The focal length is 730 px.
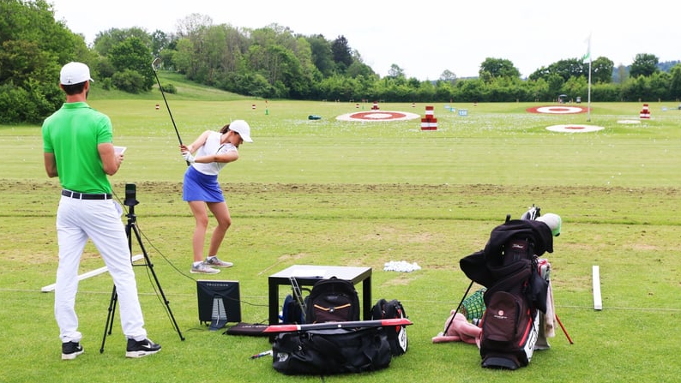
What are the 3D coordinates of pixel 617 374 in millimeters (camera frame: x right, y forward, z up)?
(2326, 6145, -1544)

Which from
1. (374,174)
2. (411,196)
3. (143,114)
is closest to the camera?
(411,196)

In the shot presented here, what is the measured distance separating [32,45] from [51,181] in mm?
58694

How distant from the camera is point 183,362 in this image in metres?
6.59

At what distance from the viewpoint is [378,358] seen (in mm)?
6282

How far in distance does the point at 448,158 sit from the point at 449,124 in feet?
78.9

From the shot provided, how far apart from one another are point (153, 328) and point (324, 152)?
24.1 metres

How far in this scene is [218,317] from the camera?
300 inches

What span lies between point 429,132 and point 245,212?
30.1 m

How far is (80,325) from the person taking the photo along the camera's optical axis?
784 centimetres

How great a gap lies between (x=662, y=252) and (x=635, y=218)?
3477 mm

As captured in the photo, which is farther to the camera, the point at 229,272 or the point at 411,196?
the point at 411,196

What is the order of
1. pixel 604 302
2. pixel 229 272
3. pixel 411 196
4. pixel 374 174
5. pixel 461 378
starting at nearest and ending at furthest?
pixel 461 378, pixel 604 302, pixel 229 272, pixel 411 196, pixel 374 174

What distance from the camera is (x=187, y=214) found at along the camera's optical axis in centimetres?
1625

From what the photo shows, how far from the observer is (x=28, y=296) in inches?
362

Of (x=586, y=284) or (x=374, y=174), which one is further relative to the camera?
(x=374, y=174)

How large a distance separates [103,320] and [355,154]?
2260cm

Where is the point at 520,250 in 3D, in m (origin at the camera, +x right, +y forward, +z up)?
(1.61, 6.56, -0.53)

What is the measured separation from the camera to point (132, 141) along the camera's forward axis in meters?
39.2

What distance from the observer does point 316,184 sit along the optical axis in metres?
21.2

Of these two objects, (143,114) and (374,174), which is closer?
(374,174)

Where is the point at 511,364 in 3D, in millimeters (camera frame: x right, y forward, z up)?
(1466, 6259, -1484)

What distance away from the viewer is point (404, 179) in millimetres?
22265
